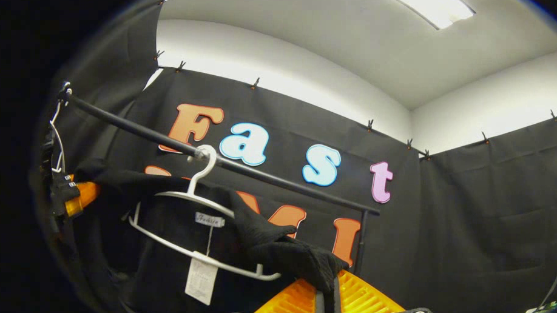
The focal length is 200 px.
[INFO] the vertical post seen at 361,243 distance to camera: 42.8 cm
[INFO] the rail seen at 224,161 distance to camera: 34.7 cm
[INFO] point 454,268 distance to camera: 57.6 cm
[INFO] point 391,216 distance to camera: 101.4 cm
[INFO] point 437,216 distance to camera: 89.7 cm
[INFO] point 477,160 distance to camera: 74.8 cm
